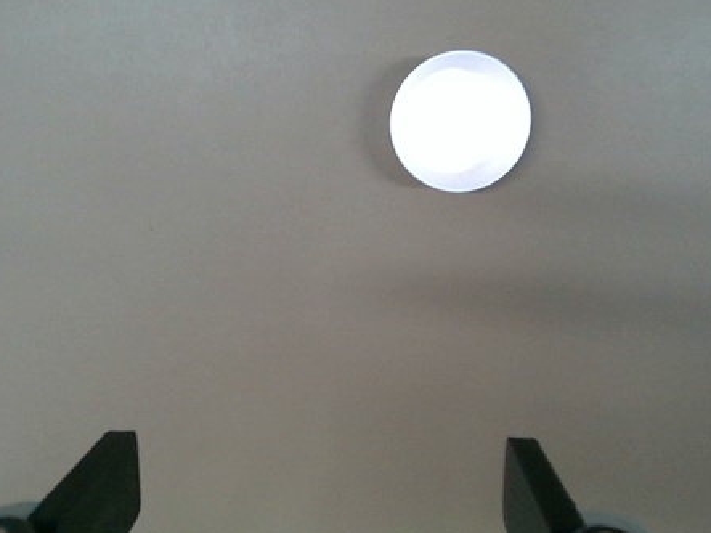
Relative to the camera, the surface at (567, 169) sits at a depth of 57.4 cm.
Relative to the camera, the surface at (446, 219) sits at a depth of 59.0 cm.
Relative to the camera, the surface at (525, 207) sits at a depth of 58.4 cm.
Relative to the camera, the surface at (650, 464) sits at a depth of 63.6 cm.
